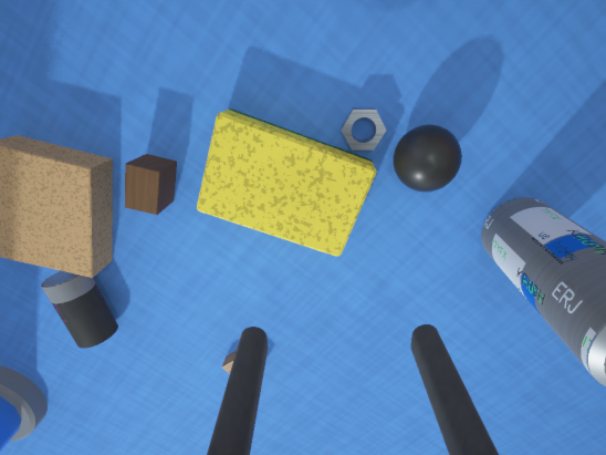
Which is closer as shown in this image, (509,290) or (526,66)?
(526,66)

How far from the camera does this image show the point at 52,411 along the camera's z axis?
38.7 centimetres

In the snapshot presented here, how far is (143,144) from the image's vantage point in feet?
0.866

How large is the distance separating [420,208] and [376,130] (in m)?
0.072

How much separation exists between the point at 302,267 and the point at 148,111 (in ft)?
0.526

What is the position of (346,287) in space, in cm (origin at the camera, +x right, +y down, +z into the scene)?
(3.7, 5.0, 30.0)

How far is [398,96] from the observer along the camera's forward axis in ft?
0.781

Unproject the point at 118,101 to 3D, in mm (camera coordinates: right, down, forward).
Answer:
(-126, -86, 253)

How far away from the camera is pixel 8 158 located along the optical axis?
245mm

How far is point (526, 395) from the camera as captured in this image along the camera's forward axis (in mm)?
335

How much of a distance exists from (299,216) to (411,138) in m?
0.089

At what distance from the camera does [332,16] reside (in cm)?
22.3

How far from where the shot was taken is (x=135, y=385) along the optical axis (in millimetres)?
364

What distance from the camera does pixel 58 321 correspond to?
1.104ft

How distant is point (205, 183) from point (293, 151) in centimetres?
6.4
